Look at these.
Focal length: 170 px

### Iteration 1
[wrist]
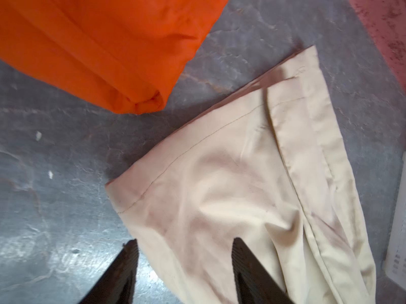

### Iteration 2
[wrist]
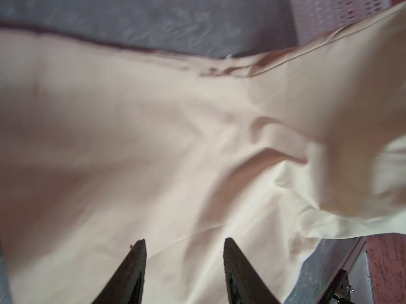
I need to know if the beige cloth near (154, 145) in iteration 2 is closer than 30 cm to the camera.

yes

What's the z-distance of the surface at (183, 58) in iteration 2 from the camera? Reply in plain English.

The camera's distance to the surface at (183, 58) in iteration 2 comes out to 19.1 cm.

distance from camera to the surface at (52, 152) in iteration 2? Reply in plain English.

In camera coordinates, the surface at (52, 152) in iteration 2 has a depth of 11.4 cm.

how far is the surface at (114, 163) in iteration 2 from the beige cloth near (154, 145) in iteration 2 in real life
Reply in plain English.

Measured in 3D, the distance from the beige cloth near (154, 145) in iteration 2 to the surface at (114, 163) in iteration 2 is 3.9 cm.

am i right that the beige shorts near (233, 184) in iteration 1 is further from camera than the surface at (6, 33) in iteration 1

yes

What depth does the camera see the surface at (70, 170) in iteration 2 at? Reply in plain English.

Seen from the camera, the surface at (70, 170) in iteration 2 lies at a depth of 12.1 cm.

